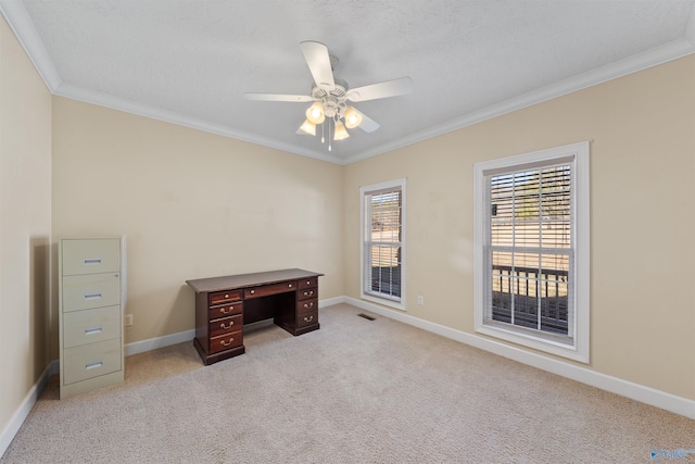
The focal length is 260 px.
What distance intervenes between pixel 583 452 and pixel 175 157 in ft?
14.4

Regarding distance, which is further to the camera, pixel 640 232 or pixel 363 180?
pixel 363 180

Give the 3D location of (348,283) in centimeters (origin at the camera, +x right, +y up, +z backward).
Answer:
(1, -94, -481)

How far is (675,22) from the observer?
67.7 inches

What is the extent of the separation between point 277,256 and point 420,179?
2.38 meters

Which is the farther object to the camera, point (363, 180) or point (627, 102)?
point (363, 180)

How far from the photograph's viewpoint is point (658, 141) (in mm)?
2002

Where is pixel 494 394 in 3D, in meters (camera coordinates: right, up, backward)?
(1.21, -1.34, -2.15)

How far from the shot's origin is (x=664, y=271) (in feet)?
6.51

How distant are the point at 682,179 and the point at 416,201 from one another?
230 centimetres

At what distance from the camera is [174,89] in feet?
8.31

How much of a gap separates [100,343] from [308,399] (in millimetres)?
1823

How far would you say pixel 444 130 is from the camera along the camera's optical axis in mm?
3324

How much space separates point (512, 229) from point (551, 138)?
0.96 m

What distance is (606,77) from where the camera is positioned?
86.4 inches

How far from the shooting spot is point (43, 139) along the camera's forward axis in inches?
87.9

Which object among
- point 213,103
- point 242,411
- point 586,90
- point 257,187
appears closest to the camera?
point 242,411

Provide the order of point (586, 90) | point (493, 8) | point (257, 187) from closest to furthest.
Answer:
point (493, 8), point (586, 90), point (257, 187)

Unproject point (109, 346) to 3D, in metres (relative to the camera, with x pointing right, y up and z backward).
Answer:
(-2.04, -0.97, -2.24)

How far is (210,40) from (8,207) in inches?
67.1

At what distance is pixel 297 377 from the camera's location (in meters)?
2.40

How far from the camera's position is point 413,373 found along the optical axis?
248 cm

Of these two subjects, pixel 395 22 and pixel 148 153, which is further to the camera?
pixel 148 153
